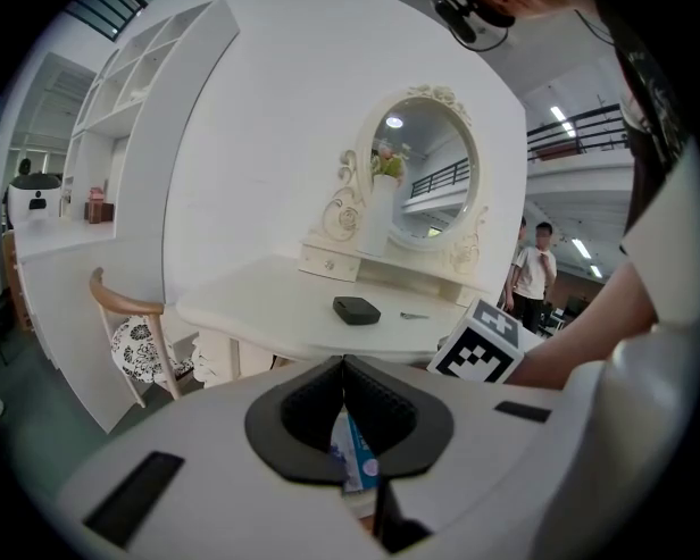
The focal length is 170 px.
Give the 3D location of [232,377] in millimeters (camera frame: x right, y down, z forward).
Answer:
(-203, 172, 238)

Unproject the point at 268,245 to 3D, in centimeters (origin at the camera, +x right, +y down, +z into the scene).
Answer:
(-29.2, -12.3, 57.3)

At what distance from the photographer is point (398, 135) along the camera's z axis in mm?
516

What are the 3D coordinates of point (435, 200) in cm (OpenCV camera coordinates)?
(34.2, -31.4, 60.6)

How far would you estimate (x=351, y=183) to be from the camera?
1.724ft

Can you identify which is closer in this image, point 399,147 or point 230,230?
point 399,147

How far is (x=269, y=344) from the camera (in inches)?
7.47

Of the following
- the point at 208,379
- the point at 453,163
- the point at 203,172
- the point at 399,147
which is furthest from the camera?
the point at 453,163

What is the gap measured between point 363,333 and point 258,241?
52.0 cm

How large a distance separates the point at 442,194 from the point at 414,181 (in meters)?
0.14

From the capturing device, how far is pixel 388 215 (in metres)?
0.49

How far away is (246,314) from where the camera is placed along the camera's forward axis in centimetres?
21.2

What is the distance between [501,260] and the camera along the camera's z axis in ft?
2.30

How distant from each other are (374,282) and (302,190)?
40.2cm

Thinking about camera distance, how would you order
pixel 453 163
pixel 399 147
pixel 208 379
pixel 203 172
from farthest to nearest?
pixel 453 163
pixel 203 172
pixel 399 147
pixel 208 379

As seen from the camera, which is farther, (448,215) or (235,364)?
(448,215)

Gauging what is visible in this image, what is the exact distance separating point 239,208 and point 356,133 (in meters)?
0.50

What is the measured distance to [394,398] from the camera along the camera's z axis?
0.213ft

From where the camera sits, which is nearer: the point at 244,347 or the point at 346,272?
the point at 244,347

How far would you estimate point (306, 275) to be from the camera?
0.46 m

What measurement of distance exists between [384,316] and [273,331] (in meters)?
0.21

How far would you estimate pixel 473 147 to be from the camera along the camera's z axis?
1.718 ft

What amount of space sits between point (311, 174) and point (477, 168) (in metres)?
0.68
